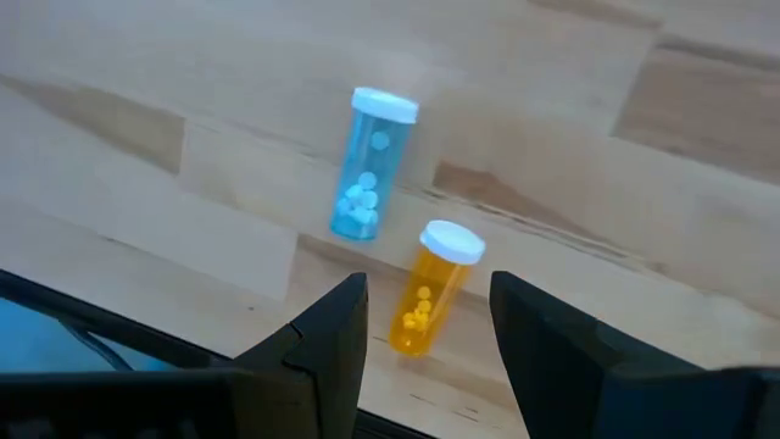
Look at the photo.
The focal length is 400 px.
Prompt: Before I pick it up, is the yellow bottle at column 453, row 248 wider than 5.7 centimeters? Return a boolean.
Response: False

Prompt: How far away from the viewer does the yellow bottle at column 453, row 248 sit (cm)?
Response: 16.7 centimeters.

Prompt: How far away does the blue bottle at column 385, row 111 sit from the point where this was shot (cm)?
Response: 15.5 centimeters.

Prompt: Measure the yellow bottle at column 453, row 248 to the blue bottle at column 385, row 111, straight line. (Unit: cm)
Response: 6.3 centimeters.

